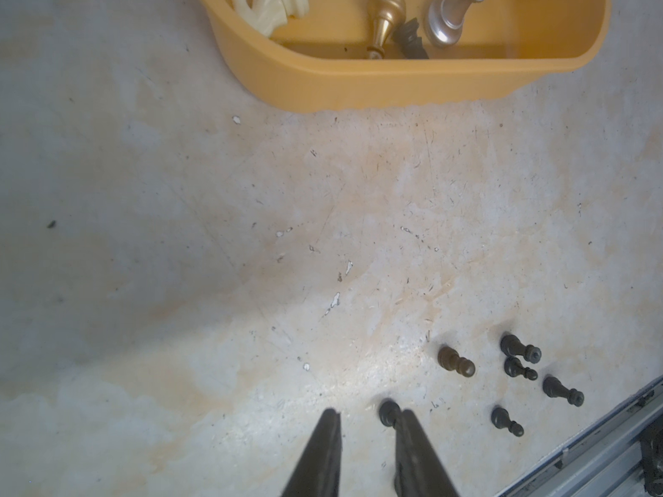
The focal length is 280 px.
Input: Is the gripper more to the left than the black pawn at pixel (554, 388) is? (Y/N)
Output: Y
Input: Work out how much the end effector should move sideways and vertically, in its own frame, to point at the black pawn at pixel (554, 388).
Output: right by 0.173 m and down by 0.123 m
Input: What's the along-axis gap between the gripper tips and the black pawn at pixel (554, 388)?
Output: 0.110 m
